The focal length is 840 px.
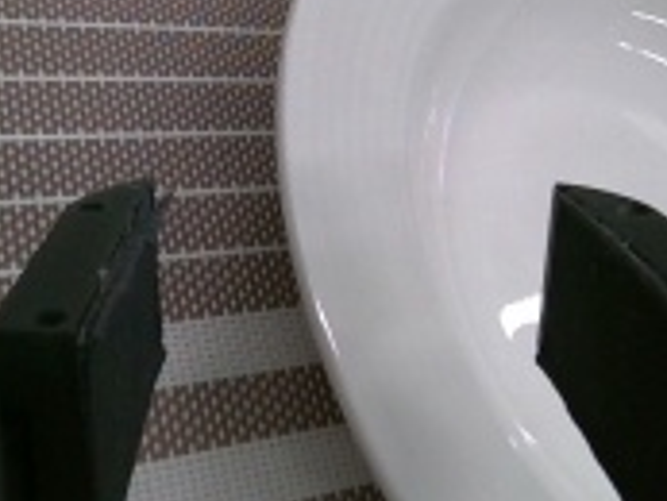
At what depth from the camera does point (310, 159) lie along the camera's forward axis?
124mm

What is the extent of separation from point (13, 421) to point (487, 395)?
0.08 m

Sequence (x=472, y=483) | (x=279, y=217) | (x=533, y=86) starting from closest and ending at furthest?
(x=472, y=483)
(x=279, y=217)
(x=533, y=86)

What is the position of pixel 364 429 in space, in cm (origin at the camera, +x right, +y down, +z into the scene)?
(0.4, 2.3, 11.1)

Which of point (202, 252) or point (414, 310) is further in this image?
point (202, 252)

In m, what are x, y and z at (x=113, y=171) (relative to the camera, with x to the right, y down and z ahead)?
(-0.040, -0.014, 0.149)

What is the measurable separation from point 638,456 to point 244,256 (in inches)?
3.42

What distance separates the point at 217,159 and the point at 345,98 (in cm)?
3.6

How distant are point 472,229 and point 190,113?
0.06 meters

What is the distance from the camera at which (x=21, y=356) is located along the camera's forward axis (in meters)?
0.07

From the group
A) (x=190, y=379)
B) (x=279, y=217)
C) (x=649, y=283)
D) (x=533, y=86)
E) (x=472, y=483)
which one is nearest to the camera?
(x=649, y=283)

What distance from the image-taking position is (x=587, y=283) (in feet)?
0.30

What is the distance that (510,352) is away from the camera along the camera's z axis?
0.17 metres

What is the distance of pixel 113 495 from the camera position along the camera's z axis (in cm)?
7.9

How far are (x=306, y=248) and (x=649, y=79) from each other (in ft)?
0.44

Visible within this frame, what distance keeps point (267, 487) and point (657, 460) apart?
7.5 cm

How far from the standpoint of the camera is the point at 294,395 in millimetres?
149

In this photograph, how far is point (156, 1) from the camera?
168 millimetres

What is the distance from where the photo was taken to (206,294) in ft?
0.48

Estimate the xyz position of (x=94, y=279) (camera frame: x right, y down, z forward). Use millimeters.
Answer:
(-23, 3, 77)

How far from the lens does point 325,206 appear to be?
123 millimetres

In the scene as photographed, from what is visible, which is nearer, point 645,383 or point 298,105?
point 645,383
